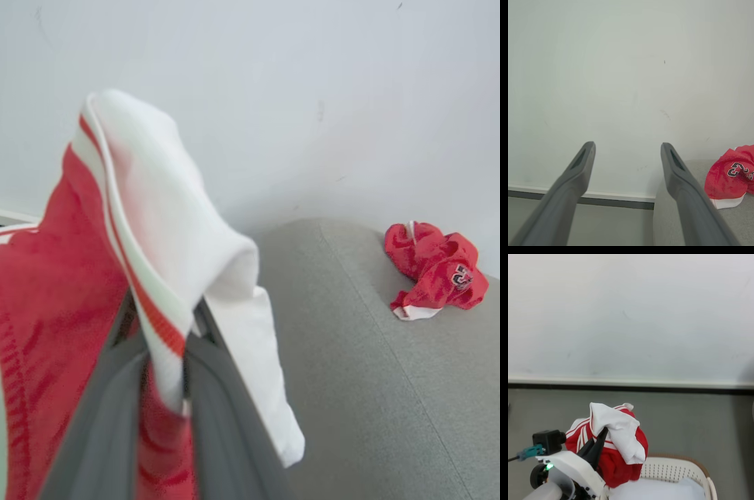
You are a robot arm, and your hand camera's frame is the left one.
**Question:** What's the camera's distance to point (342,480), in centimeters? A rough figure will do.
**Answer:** around 48 cm

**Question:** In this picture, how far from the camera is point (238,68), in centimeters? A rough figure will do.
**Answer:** around 53 cm

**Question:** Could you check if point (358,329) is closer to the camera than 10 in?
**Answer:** nope

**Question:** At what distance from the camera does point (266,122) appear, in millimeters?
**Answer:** around 622 mm

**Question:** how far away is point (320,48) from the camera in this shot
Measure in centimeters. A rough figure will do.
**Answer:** around 56 cm

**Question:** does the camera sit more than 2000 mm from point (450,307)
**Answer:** nope

